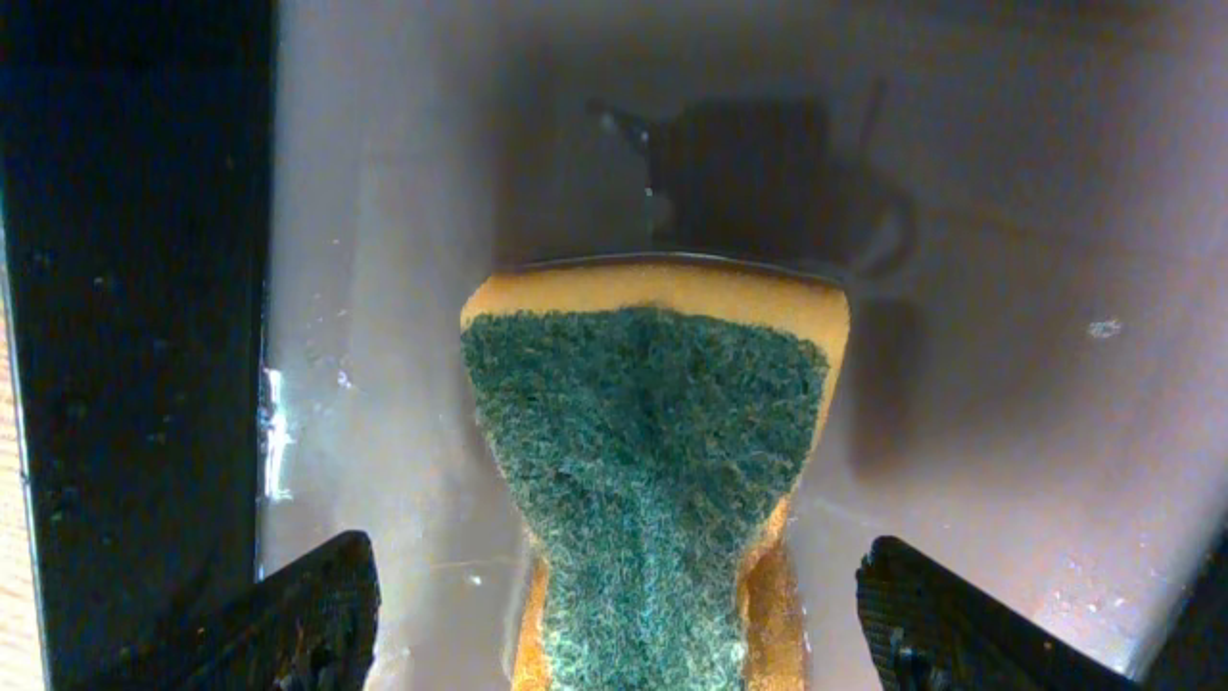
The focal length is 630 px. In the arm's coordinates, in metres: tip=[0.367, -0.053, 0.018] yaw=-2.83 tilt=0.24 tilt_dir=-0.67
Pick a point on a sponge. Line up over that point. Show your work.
Sponge: at (655, 365)
Going straight down, the gripper lands at: (612, 566)
Gap right in the picture ≈ 0.007 m
Gap up in the picture ≈ 0.035 m
Picture right, in the arm's axes = (cos(yaw), sin(yaw)) = (cos(-2.83), sin(-2.83)) = (-0.952, -0.307)
Picture up, in the arm's axes = (-sin(yaw), cos(yaw)) = (0.307, -0.952)
Move = gap right × picture right + gap up × picture up = 0.007 × (-0.952, -0.307) + 0.035 × (0.307, -0.952) = (0.004, -0.035) m
Goal = tip + move = (0.367, -0.053) + (0.004, -0.035) = (0.371, -0.088) m
Distance to move = √(0.004² + (-0.035)²) = 0.035 m
Lined up to begin with (within 0.02 m)? 0.035 ≥ 0.02, so no
